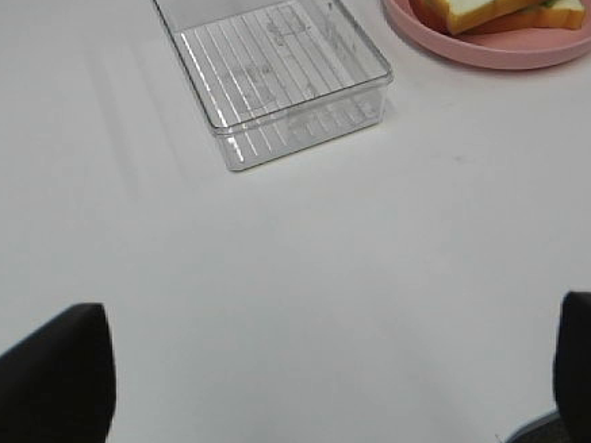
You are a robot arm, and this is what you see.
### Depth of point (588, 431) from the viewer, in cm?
11 cm

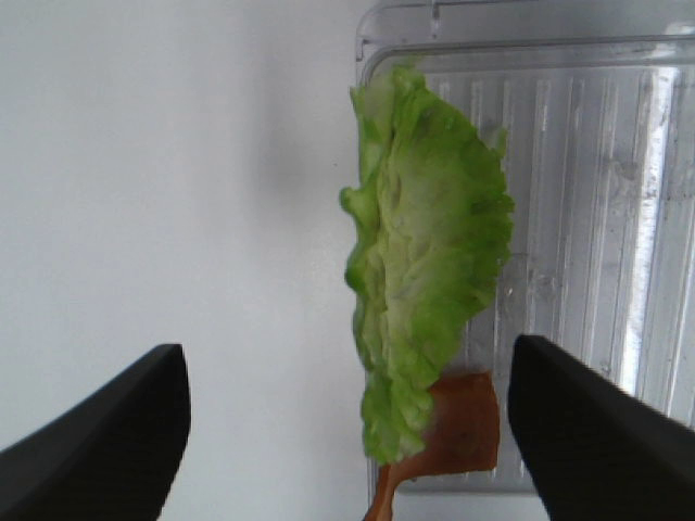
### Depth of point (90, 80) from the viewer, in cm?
19 cm

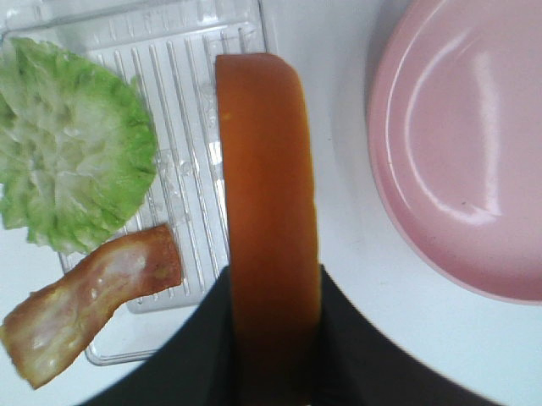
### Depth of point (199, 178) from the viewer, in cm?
27 cm

